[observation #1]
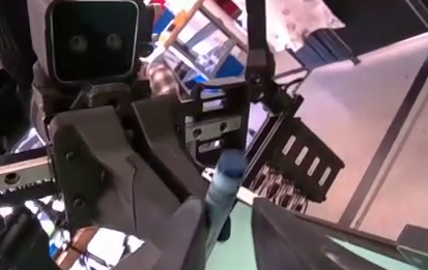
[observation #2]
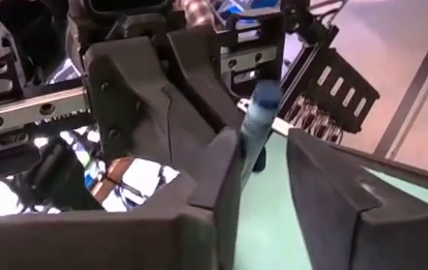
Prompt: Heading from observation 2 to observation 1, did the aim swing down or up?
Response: Up

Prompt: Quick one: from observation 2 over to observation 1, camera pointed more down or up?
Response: Up

